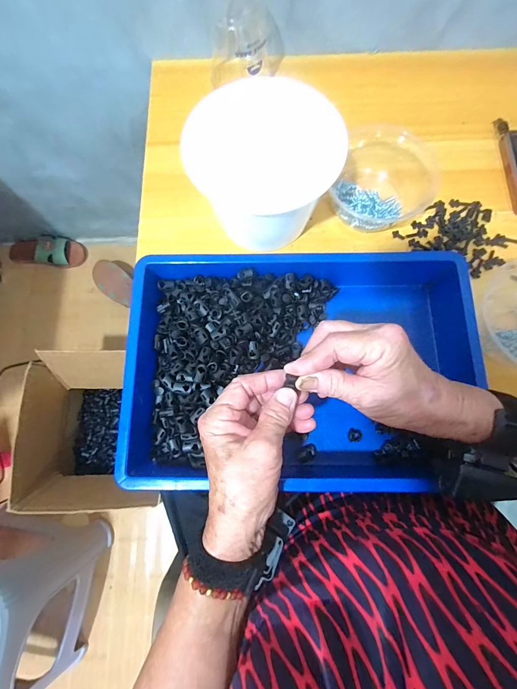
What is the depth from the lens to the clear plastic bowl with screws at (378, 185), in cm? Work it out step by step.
Opposite edges: (330, 190), (438, 189)
Real size parallel to the image plane: about 14.4 cm
Apparent size = sqrt((438 - 330)^2 + (190 - 189)^2) = 108 px
Focal length: about 320 px
Distance from the camera = focal length * real size / apparent size = 320 * 14.4 / 108 = 42.7 cm
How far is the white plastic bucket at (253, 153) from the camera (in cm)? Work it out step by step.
Opposite edges: (264, 76), (263, 252)
Real size parallel to the image plane: about 21.4 cm
Apparent size = sqrt((264 - 263)^2 + (252 - 76)^2) = 176 px
Distance from the camera = focal length * real size / apparent size = 320 * 21.4 / 176 = 38.9 cm
